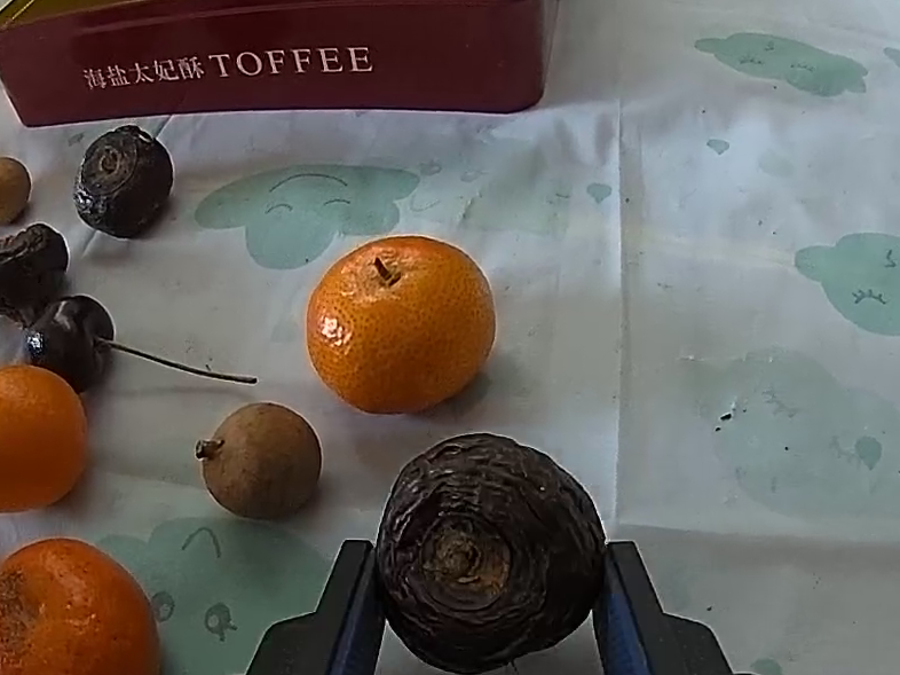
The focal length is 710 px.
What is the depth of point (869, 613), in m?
0.131
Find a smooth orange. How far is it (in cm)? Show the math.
Position in the image: (399, 320)
Endpoints: (306, 324), (495, 324)
Size in pixels = 495 - 306 = 189 px
Actual size ≈ 4.1 cm
Distance = focal length · actual size / size in pixels = 710 · 4.1 / 189 = 15.4 cm
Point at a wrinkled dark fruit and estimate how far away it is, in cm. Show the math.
Position in the image: (488, 542)
Endpoints: (445, 442), (524, 653)
Size in pixels = √((524 - 445)² + (653 - 442)²) = 225 px
Actual size ≈ 3.7 cm
Distance = focal length · actual size / size in pixels = 710 · 3.7 / 225 = 11.7 cm
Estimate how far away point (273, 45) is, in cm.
21.2
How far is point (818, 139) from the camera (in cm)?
21.8
